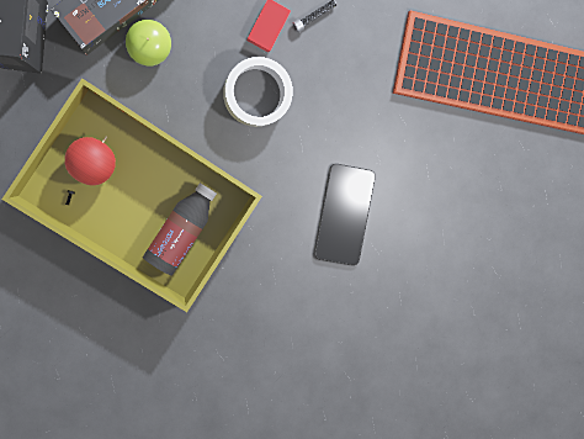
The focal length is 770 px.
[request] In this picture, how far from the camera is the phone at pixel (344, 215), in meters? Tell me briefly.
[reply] About 1.211 m from the camera.
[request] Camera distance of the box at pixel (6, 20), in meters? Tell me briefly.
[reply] The depth is 0.965 m.
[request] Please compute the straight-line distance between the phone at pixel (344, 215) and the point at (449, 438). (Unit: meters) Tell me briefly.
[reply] Approximately 0.414 m.
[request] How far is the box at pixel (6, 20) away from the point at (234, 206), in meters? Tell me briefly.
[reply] Looks like 0.416 m.
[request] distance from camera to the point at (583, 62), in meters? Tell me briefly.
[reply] The depth is 1.247 m.
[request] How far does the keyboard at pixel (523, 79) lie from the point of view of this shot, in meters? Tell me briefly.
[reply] 1.233 m.
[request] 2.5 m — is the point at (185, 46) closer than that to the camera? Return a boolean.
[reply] true
